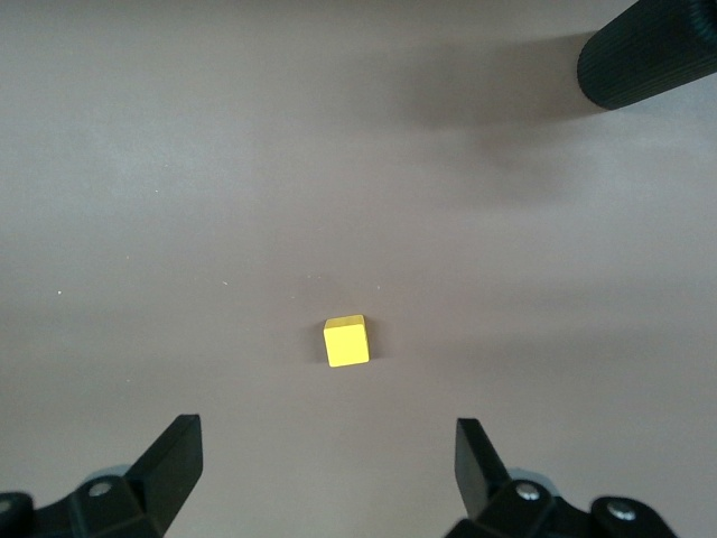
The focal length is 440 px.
Measured left/right from the fingertips, the dark ribbed cylinder seen at (658,47) sits 27.9 cm right.
The yellow block seen at (344,333) sits 36.2 cm from the gripper's fingertips.
Going by the hand-eye camera, the hand must shift toward the dark ribbed cylinder seen at (658,47) up.
